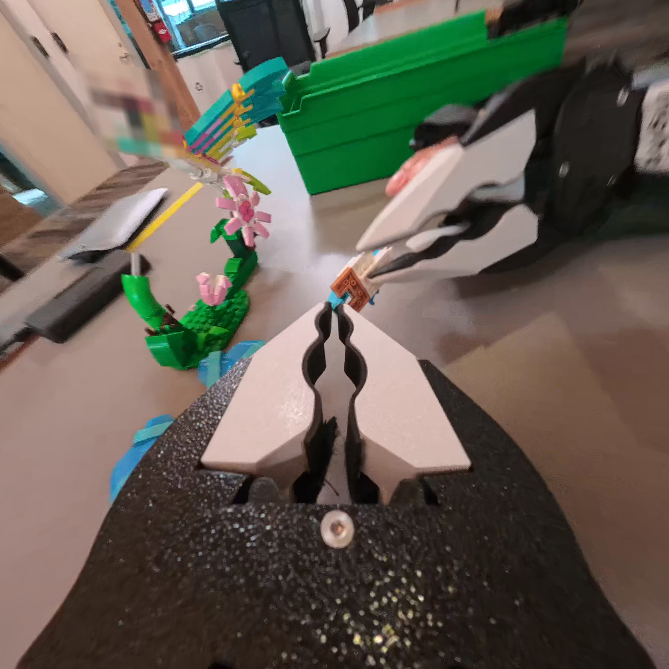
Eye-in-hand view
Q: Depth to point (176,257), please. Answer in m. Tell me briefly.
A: It's about 0.357 m away.
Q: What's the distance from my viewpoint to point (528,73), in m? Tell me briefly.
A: 0.278 m, roughly.
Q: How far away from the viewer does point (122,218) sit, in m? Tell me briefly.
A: Approximately 0.450 m.
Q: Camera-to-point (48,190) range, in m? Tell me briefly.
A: It's about 2.927 m away.
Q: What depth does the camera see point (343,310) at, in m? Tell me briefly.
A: Close to 0.125 m.
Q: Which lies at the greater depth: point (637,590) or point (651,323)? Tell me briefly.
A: The more distant is point (651,323).
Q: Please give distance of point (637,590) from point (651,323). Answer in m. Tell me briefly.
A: I'd say 0.141 m.
